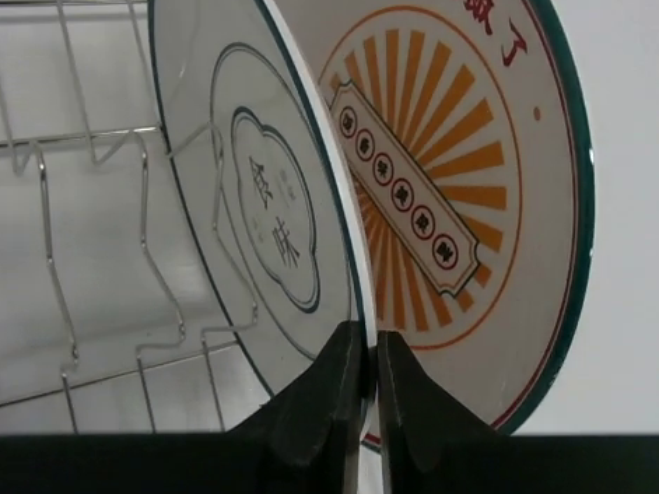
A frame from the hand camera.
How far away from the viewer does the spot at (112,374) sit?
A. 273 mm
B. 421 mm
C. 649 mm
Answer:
A.
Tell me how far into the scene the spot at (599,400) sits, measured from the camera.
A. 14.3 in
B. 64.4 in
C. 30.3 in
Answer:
A.
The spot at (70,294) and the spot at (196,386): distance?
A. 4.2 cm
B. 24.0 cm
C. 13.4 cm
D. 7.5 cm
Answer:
D.
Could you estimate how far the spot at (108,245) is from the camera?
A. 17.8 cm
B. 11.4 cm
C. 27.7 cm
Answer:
C.
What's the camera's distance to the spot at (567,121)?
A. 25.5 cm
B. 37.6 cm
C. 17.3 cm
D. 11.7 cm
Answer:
D.
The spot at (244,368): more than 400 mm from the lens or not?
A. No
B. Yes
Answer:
A.
